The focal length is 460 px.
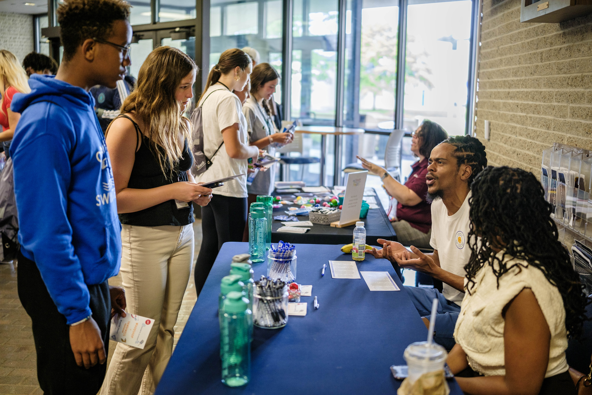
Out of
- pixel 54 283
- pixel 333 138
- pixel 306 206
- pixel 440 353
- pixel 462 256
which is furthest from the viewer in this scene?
pixel 333 138

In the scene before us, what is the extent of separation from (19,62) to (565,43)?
4.31 metres

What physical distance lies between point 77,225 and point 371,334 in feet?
3.00

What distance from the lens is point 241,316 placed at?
43.3 inches

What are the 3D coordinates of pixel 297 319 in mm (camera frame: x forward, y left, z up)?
(1521, -5, -403)

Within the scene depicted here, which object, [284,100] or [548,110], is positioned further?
[284,100]

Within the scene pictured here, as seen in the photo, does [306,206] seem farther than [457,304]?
Yes

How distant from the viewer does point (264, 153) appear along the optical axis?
346 centimetres

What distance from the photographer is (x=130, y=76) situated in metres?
4.62

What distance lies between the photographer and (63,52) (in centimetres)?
124

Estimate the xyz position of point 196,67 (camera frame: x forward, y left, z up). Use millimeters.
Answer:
(2006, 432, 562)

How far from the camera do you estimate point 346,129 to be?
20.9ft

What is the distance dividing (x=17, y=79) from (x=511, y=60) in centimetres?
402

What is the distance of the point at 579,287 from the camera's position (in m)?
1.31

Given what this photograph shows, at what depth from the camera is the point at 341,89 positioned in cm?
734

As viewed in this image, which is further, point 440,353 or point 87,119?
point 87,119

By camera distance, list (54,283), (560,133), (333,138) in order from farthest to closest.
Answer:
(333,138) → (560,133) → (54,283)

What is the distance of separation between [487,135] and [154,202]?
3.29 m

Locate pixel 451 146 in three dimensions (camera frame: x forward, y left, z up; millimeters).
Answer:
(2328, -786, 255)

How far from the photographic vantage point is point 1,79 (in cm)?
381

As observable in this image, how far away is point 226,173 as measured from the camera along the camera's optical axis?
9.61 ft

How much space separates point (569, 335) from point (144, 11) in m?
6.71

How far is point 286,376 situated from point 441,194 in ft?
4.59
